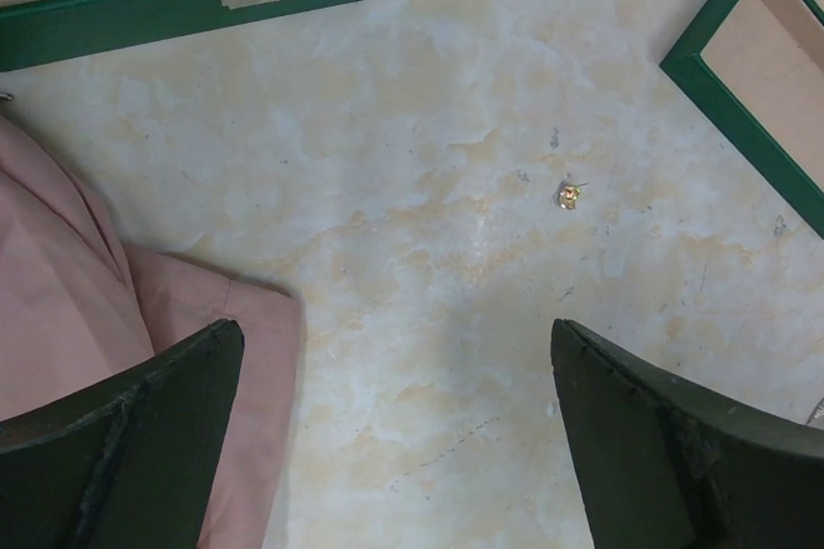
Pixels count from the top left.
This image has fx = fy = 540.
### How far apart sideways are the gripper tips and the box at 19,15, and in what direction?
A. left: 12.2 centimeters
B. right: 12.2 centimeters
A. left: 12.2 centimeters

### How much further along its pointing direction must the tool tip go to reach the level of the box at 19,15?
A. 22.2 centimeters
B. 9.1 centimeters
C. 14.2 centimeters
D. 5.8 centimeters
B. 9.1 centimeters

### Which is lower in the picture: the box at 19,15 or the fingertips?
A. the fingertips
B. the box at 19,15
A. the fingertips

